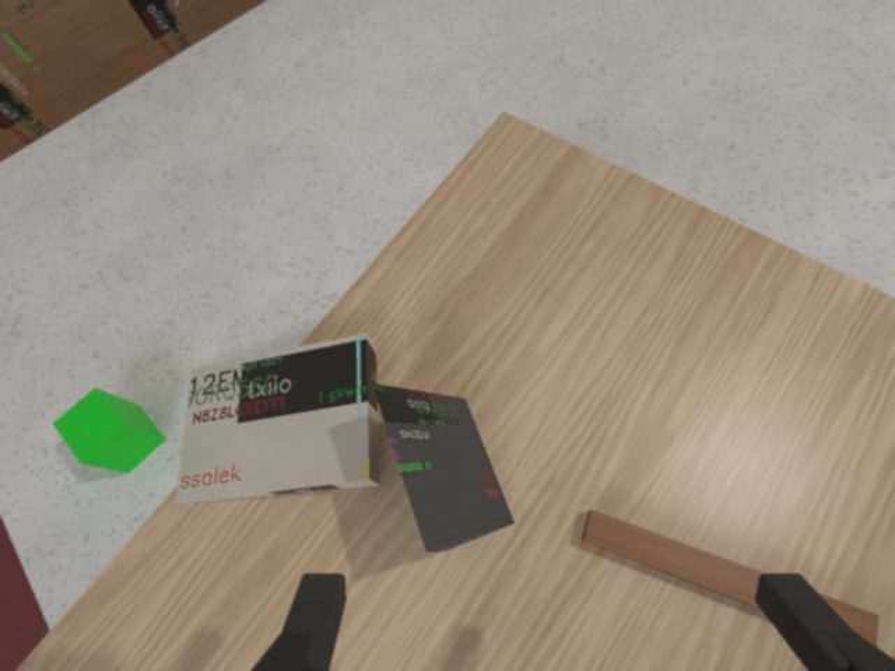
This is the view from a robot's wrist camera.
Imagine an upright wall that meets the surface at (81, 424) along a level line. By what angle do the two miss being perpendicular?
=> 0°
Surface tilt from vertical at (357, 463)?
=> 78°
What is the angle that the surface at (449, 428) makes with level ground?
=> 63°
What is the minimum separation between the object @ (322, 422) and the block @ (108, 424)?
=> 1.1 cm
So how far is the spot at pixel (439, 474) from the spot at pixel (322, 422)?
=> 7.8 cm
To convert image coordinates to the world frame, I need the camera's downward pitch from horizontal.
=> 67°
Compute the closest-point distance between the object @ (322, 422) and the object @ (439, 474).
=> 1.3 cm
